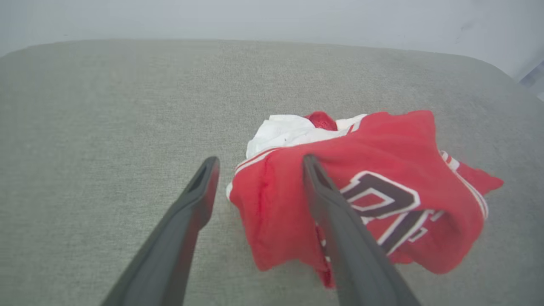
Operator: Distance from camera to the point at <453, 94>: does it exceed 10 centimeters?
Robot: Yes.
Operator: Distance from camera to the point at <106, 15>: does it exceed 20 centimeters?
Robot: Yes.
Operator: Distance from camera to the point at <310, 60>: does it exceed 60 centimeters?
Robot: No.
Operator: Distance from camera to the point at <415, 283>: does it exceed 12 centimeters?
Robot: Yes.
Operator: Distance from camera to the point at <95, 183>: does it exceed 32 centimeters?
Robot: No.
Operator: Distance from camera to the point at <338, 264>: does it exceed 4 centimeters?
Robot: Yes.
